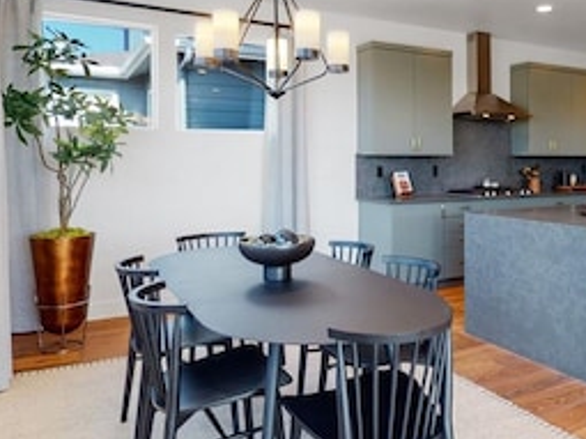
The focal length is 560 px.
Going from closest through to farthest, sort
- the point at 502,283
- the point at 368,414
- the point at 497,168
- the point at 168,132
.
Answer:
the point at 368,414 < the point at 502,283 < the point at 168,132 < the point at 497,168

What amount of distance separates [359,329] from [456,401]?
4.70 feet

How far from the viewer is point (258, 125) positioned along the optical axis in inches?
191

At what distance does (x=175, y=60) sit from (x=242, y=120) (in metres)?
0.71

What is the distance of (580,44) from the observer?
5.97 metres

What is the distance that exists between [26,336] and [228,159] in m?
1.84

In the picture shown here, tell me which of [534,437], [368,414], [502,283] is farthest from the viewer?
[502,283]

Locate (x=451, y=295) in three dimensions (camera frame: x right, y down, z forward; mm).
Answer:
(1454, 660, 4968)

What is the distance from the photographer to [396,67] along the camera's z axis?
5.01 metres

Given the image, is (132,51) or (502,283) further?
(132,51)

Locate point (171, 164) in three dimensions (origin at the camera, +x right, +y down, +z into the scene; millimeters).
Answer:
(-900, -463, 4627)

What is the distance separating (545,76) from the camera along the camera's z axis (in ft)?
18.8

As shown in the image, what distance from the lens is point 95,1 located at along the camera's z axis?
428 centimetres

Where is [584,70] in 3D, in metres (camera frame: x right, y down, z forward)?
(3.43, -1.75, 5.98)

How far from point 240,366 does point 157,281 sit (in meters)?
0.53

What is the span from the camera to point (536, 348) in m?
3.22

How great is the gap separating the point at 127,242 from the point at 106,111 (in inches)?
42.5

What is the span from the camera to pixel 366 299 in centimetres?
204

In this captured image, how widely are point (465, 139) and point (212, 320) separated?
4.62 metres

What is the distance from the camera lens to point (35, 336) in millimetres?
4213

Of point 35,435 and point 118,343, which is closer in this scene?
point 35,435

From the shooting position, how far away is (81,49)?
13.2ft

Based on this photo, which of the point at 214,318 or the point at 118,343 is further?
the point at 118,343
